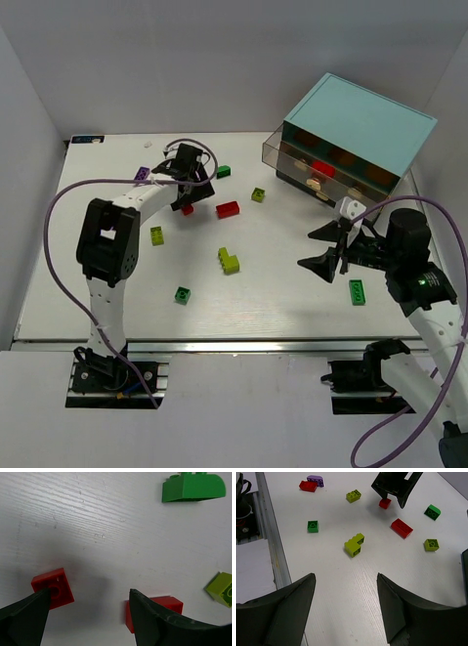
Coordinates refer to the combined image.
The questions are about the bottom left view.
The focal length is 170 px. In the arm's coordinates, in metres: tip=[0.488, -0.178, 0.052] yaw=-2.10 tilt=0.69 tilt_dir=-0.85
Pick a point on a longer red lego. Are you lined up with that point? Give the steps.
Longer red lego: at (169, 602)
Going straight down, the gripper lands at: (82, 581)
Gap right in the image: about 0.100 m
Gap up in the image: about -0.027 m
Image right, in the arm's axes = (cos(yaw), sin(yaw)) = (cos(-2.10), sin(-2.10)) = (-0.505, -0.863)
Image up, in the arm's axes = (-sin(yaw), cos(yaw)) = (0.863, -0.505)
Move = gap right * image right + gap up * image up = 0.100 * (-0.505, -0.863) + (-0.027) * (0.863, -0.505) = (-0.074, -0.073) m
New position = tip + move = (0.488, -0.178) + (-0.074, -0.073) = (0.414, -0.251) m
Distance to move = sqrt((-0.074)^2 + (-0.073)^2) = 0.104 m
Lined up (within 0.02 m)? 0.104 >= 0.02, so no
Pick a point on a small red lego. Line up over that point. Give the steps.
Small red lego: at (53, 589)
Going straight down, the gripper lands at: (82, 581)
Gap right in the image: about -0.031 m
Gap up in the image: about 0.000 m
Image right, in the arm's axes = (cos(yaw), sin(yaw)) = (cos(-2.10), sin(-2.10)) = (-0.505, -0.863)
Image up, in the arm's axes = (-sin(yaw), cos(yaw)) = (0.863, -0.505)
Move = gap right * image right + gap up * image up = -0.031 * (-0.505, -0.863) + 0.000 * (0.863, -0.505) = (0.016, 0.027) m
New position = tip + move = (0.488, -0.178) + (0.016, 0.027) = (0.504, -0.151) m
Distance to move = sqrt(0.016^2 + 0.027^2) = 0.031 m
Already lined up (within 0.02 m)? 0.031 >= 0.02, so no
